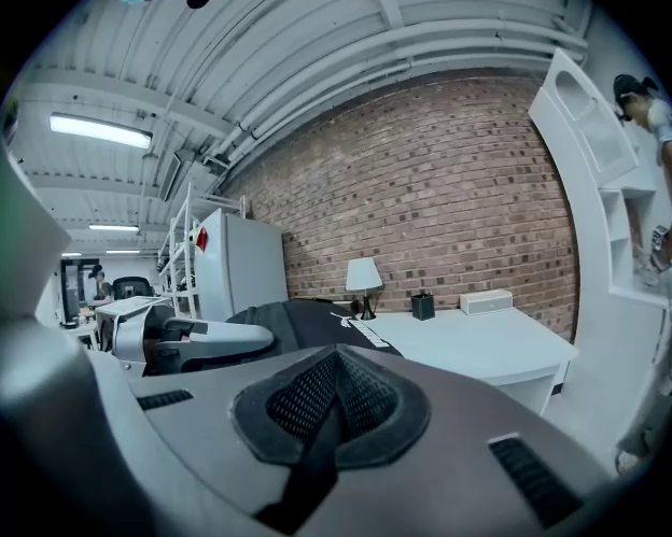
Prompt: Using depth, how far is the point at (293, 212) from the point at (214, 243)?
(a) 70.8 centimeters
(b) 135.1 centimeters
Response: (a)

Prompt: What's the range from the camera to the table at (476, 342)?
(a) 85.4 centimeters
(b) 44.4 centimeters
Response: (b)

Prompt: Is the point at (224, 188) farther from the camera than the point at (293, 212), or is it the other way around?
(a) the point at (224, 188)
(b) the point at (293, 212)
Response: (a)

